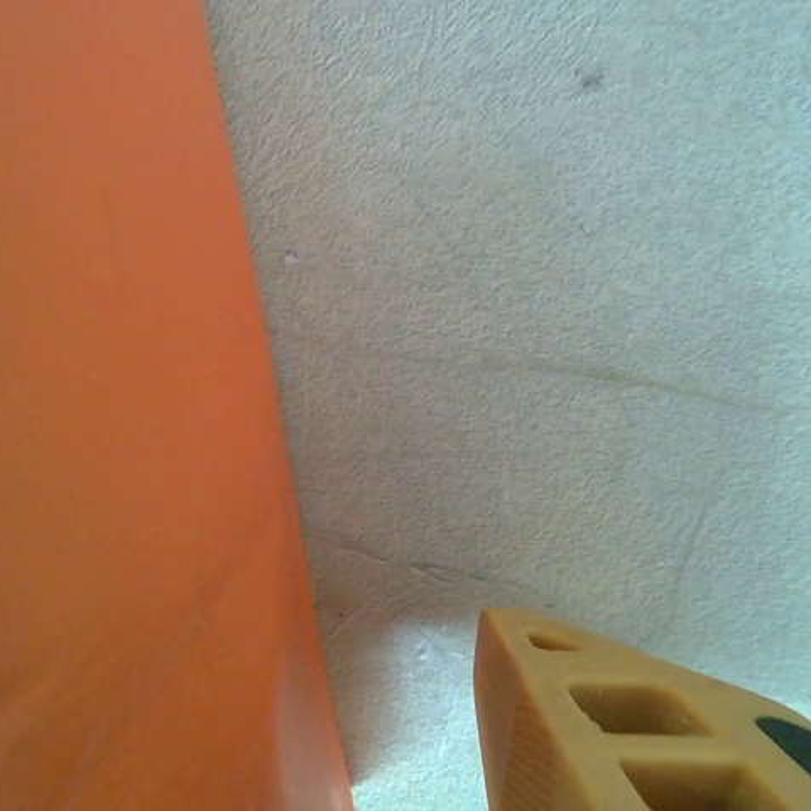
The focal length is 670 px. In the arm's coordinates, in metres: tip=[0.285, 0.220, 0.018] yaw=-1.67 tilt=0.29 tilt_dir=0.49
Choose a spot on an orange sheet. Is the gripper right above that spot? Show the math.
Orange sheet: at (5, 119)
Spot straight below the gripper: (362, 614)
Gap right in the image ~ -0.042 m
Gap up in the image ~ 0.070 m
Image right, in the arm's axes = (cos(yaw), sin(yaw)) = (cos(-1.67), sin(-1.67)) = (-0.099, -0.995)
Image up, in the arm's axes = (-sin(yaw), cos(yaw)) = (0.995, -0.099)
Move = gap right * image right + gap up * image up = -0.042 * (-0.099, -0.995) + 0.070 * (0.995, -0.099) = (0.074, 0.035) m
Goal = tip + move = (0.285, 0.220) + (0.074, 0.035) = (0.359, 0.255) m
Distance to move = sqrt(0.074**2 + 0.035**2) = 0.082 m
Lined up (within 0.02 m)? 0.082 >= 0.02, so no
